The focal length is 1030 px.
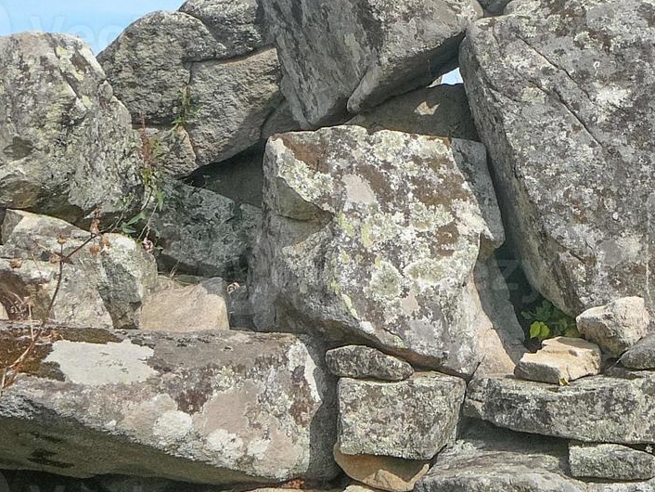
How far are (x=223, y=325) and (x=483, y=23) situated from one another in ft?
8.03

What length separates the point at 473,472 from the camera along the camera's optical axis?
4.73 meters

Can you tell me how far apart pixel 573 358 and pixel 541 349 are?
0.97ft

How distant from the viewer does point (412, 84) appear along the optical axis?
6.71 meters

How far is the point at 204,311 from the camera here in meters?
6.60

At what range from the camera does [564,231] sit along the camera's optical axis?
565 centimetres

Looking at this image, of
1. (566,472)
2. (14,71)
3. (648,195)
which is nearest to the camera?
(566,472)

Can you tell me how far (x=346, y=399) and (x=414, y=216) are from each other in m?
1.10

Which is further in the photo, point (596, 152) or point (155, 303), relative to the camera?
point (155, 303)

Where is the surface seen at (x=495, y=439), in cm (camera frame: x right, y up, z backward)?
(89, -102, -538)

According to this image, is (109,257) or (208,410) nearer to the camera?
(208,410)

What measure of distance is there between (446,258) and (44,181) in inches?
105

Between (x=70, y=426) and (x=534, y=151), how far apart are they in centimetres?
286

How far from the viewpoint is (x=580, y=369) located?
523 cm

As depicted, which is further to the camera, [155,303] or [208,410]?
[155,303]

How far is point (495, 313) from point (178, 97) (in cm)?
302

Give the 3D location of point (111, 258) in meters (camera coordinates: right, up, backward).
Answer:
(-1.32, -0.08, -6.54)

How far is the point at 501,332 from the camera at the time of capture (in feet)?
19.5

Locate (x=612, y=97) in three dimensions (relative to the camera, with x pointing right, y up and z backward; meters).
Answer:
(1.64, 0.86, -5.83)

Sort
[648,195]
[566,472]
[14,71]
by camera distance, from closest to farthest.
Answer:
[566,472] → [648,195] → [14,71]

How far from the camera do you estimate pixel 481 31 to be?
19.8 ft

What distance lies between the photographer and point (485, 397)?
531 centimetres

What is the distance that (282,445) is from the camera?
559cm
